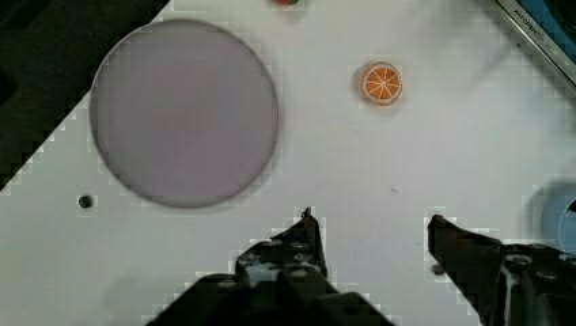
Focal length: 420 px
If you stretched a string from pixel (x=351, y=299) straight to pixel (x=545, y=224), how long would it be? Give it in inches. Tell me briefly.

Estimated: 20.7 inches.

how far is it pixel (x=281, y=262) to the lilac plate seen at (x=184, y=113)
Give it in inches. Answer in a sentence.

I get 15.8 inches.

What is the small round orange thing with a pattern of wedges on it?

It looks like a small toy or model of a cut orange slice.

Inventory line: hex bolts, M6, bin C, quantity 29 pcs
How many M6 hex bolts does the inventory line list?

It lists 29 pieces.

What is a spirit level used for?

A spirit level is used to check whether a surface is perfectly horizontal or vertical.

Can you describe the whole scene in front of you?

My dark gripper fingers are open over a white surface with a round greyish-purple plate on the left and a little orange citrus-like piece near the top. Part of a blue round object shows at the right edge, and something with a metallic edge and a blue area is in the top right corner. The top left corner beyond the table is dark.

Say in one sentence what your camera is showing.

A pale tabletop seen from above holds a round plate and a few small items, with two dark gripper fingers reaching in from the bottom.

